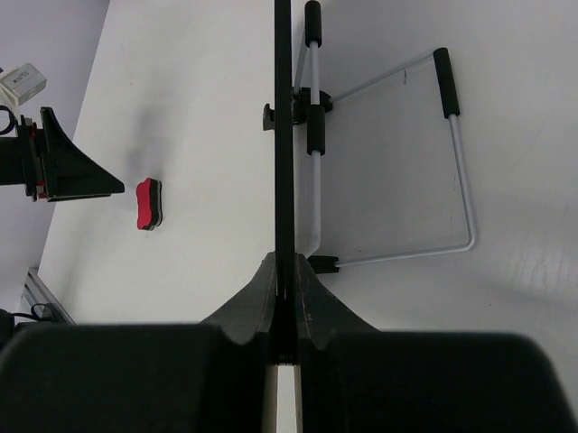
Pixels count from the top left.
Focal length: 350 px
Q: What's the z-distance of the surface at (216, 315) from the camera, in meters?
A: It's about 0.084 meters away.
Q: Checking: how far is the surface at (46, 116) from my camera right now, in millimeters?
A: 389 millimeters from the camera.
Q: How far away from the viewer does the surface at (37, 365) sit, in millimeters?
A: The depth is 32 millimeters.
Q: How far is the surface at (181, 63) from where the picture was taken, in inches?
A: The camera is 20.9 inches from the surface at (181, 63).
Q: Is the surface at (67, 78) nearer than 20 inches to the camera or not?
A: No.
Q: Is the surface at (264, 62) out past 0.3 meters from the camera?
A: Yes.
